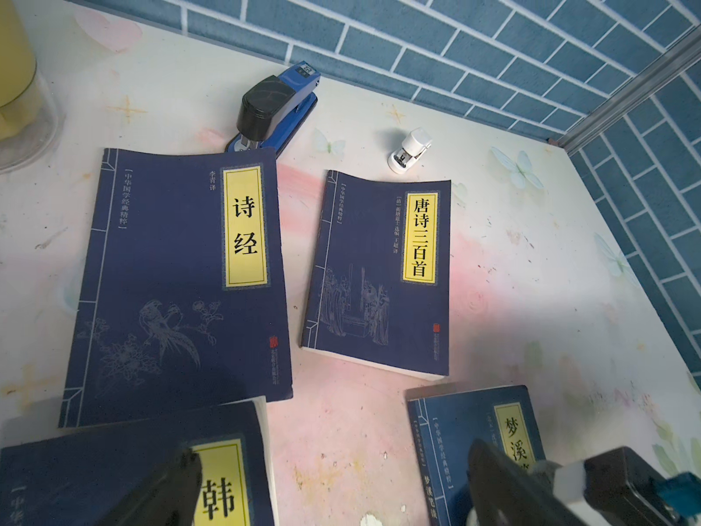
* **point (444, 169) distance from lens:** 0.415 m.
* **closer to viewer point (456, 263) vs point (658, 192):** Point (456, 263).
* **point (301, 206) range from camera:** 0.286 m.
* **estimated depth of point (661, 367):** 0.459 m.
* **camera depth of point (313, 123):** 0.341 m.
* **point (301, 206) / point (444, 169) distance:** 0.227 m.
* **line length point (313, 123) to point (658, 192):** 0.634 m.
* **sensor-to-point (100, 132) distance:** 0.230 m.
